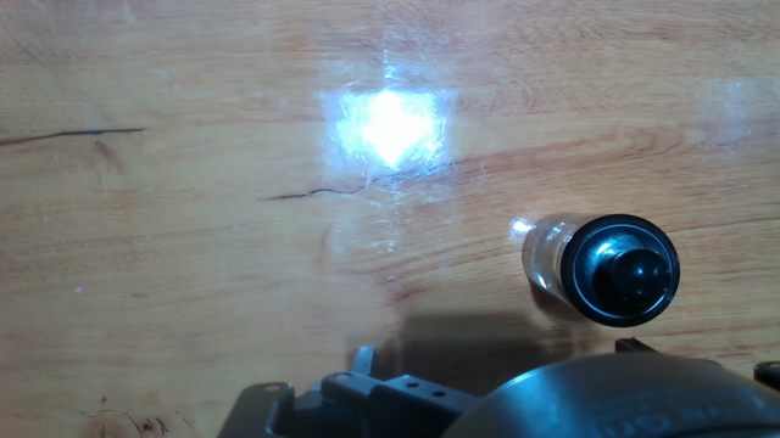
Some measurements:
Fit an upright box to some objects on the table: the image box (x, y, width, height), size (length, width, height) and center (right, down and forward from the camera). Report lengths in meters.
1. clear jar with black lid: [523, 213, 157, 114]; [0.061, 0.057, 0.154]; [0.126, 0.027, 0.349] m

